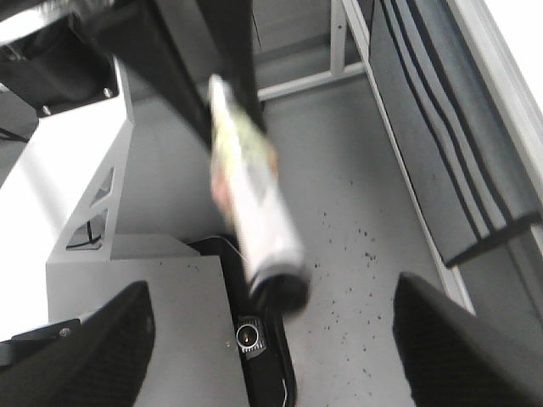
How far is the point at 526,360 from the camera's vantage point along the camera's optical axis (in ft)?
0.24

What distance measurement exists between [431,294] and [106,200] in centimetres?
47.7

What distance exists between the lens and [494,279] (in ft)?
3.36

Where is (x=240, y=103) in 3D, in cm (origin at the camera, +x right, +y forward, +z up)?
(-1.4, 16.4, 3.6)

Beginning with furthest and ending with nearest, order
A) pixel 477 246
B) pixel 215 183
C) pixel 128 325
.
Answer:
pixel 477 246
pixel 215 183
pixel 128 325

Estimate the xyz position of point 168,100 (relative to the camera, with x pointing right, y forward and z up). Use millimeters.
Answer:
(-39, 153, 35)

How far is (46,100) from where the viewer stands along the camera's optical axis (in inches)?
17.48

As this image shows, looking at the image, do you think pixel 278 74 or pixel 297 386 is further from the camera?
pixel 278 74

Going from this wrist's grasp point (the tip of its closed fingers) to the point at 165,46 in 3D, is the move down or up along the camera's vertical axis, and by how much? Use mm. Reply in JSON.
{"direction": "up", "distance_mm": 82}

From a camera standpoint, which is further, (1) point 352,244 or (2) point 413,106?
(1) point 352,244

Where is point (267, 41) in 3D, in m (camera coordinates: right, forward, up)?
(-0.021, 1.159, 0.424)

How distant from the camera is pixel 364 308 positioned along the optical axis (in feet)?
3.43

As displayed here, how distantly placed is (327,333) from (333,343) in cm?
2.7

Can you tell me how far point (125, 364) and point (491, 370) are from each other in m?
0.07

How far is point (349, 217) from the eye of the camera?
3.675 ft

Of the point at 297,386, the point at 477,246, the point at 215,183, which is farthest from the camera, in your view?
the point at 297,386

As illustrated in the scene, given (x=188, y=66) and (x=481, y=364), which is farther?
(x=188, y=66)

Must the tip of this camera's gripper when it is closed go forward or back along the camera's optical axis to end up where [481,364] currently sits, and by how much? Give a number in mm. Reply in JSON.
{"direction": "back", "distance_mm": 44}

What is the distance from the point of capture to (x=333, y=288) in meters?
1.07

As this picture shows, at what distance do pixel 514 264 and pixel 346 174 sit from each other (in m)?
0.47

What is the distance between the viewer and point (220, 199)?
138mm

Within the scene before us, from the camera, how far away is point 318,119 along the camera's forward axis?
122.0 centimetres

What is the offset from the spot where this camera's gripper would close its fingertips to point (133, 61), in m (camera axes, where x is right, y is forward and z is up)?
(-0.048, 0.022, 0.076)

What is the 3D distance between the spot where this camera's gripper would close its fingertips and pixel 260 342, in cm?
80.1

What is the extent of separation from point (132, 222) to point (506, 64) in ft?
3.57

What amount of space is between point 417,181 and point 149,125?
0.93 meters

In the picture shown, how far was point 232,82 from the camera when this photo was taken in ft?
0.52
